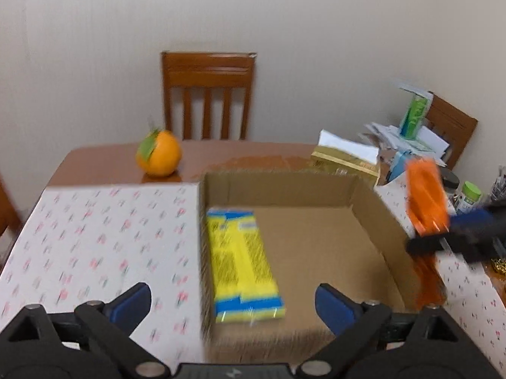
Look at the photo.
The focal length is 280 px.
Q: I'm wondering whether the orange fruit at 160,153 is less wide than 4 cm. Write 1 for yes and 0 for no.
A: 0
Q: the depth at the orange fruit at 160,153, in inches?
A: Estimated at 18 in.
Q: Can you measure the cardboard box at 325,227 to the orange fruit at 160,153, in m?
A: 0.29 m or so.
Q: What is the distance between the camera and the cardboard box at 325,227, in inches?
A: The camera is 16 in from the cardboard box at 325,227.
